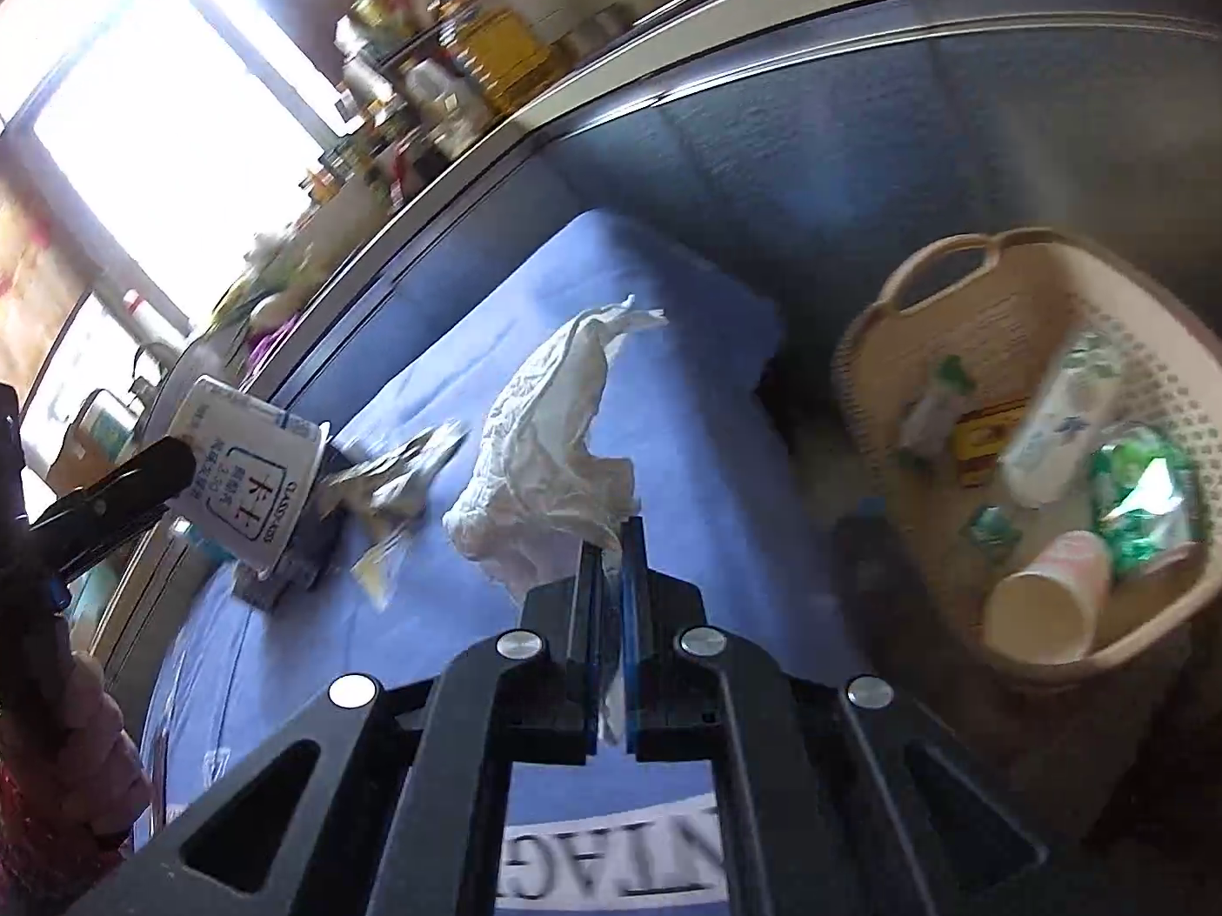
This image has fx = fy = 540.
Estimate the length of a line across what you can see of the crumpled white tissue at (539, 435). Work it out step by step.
True size ≈ 4.2 cm
Endpoints: (488, 413), (634, 476)
Size in the image = √((634 − 488)² + (476 − 413)²) = 159 px
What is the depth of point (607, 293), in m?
0.34
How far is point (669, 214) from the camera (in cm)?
80.1
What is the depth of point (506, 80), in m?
1.00
